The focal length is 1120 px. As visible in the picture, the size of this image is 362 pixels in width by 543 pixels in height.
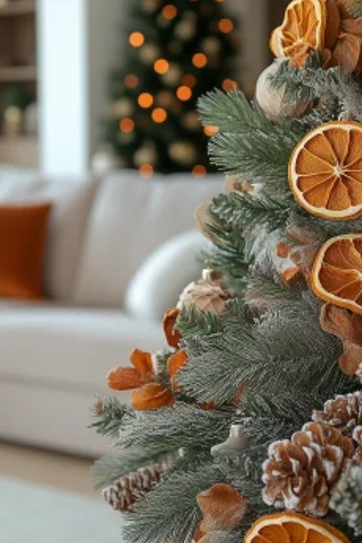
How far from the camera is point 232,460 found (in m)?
1.09

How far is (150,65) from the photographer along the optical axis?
618 centimetres

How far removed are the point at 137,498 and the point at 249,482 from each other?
0.64ft

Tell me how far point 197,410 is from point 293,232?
22 centimetres

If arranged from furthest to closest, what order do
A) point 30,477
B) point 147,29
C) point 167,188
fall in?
point 147,29 → point 167,188 → point 30,477

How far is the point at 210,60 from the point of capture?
635cm

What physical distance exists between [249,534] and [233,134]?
384mm

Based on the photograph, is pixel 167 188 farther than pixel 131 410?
Yes

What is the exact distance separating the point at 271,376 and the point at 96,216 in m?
3.30

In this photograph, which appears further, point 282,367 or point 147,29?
point 147,29

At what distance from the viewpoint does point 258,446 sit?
43.1 inches

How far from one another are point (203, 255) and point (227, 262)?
5 centimetres

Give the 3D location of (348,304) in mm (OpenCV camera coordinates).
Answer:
(152, 30, 1020)

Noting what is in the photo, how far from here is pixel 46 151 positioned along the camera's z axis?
255 inches

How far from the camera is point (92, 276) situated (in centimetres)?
425

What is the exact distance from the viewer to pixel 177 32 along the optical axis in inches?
246

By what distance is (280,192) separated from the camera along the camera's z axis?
1.12 metres

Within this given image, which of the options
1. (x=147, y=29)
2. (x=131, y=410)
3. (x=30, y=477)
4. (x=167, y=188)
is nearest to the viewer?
(x=131, y=410)

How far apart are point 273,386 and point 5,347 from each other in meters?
2.82

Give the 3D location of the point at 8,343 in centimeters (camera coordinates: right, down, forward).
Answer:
(-58, 24, 381)

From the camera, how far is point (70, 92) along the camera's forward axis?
628cm

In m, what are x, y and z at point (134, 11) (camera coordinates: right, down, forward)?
(-0.26, -1.47, 6.27)
